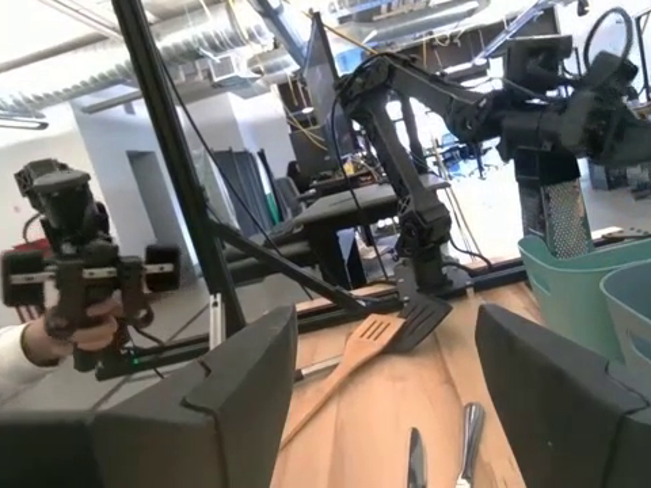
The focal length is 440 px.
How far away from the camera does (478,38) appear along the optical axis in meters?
5.055

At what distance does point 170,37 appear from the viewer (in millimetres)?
4215

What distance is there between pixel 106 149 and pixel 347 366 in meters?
5.733

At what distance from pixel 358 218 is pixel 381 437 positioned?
2.833 feet

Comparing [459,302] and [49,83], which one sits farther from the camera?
[49,83]

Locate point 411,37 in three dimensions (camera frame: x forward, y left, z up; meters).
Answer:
(5.059, -1.011, 2.408)

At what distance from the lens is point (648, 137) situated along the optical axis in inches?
16.32

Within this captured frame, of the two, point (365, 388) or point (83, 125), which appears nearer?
point (365, 388)

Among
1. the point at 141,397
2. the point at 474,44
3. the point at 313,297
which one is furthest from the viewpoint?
the point at 474,44

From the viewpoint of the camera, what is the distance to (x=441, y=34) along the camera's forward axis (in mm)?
5050

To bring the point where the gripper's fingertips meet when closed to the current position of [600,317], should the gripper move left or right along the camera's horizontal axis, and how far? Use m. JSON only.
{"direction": "right", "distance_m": 0.242}

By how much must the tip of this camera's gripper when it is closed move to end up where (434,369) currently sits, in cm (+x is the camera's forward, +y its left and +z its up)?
(42.3, -11.8, -13.5)

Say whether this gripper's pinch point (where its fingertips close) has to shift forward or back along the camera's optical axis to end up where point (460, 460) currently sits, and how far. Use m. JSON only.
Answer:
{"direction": "forward", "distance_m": 0.266}

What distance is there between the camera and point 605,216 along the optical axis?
12.270 ft

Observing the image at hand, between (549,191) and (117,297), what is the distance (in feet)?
1.757

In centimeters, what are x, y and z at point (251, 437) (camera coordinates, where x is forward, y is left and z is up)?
(7.2, 1.2, -3.2)

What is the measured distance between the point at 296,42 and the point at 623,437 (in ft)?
15.614

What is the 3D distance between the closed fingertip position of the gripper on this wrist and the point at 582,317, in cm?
38.7

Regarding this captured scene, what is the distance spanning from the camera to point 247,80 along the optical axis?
5.358 meters

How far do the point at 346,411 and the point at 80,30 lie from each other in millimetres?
5037

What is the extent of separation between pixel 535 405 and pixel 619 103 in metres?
0.466

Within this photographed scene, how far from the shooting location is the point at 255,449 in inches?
2.92

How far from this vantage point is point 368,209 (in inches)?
49.04

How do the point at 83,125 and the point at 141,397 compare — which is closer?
the point at 141,397

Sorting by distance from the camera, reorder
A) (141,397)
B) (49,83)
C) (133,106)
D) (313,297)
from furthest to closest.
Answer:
1. (133,106)
2. (49,83)
3. (313,297)
4. (141,397)

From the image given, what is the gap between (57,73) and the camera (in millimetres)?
4538

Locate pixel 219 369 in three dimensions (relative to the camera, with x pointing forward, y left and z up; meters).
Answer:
(0.071, 0.017, -0.020)
